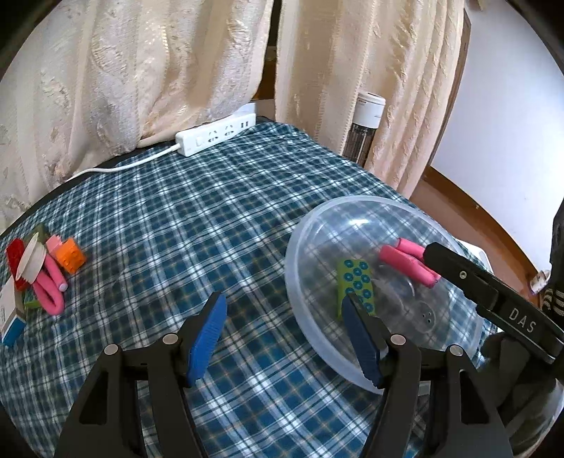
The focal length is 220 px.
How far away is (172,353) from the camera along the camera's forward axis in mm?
66

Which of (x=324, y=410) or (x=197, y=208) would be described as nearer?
(x=324, y=410)

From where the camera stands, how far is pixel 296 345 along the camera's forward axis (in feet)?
0.53

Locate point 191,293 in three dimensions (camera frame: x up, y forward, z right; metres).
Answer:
(-0.050, 0.184, -0.084)

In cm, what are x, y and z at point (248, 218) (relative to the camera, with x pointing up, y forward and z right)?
(2.4, 25.3, -4.1)

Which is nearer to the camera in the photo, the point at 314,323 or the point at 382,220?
the point at 314,323

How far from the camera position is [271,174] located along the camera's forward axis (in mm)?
324

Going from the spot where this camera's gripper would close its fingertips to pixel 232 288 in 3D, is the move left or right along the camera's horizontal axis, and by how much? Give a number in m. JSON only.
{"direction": "left", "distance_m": 0.046}

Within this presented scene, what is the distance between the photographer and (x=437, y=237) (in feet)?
0.79

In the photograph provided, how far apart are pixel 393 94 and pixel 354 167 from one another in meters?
0.55

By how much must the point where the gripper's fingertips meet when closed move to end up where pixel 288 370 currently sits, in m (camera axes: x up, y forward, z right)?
(-0.068, 0.017, 0.005)

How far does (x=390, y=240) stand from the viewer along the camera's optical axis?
25.5cm

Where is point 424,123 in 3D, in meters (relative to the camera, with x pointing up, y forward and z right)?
(0.681, 0.942, 0.831)

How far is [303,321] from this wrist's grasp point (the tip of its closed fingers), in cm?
3.2

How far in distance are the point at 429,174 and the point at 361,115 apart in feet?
7.12

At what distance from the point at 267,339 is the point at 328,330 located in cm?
5.4

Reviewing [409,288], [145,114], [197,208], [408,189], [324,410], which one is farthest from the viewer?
[408,189]

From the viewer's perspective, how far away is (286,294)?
194 millimetres

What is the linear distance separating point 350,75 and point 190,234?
0.49 meters

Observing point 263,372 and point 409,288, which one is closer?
point 263,372

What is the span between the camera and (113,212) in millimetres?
243

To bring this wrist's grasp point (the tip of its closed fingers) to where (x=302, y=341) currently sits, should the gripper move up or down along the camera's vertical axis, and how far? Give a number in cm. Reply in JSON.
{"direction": "down", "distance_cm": 5.0}

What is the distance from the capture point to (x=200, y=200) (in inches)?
10.72

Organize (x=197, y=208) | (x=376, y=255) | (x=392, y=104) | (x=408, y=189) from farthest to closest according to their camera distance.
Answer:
(x=408, y=189) > (x=392, y=104) > (x=197, y=208) > (x=376, y=255)

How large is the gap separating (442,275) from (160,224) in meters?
0.29

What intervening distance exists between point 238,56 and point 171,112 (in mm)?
183

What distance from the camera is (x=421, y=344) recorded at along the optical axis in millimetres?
163
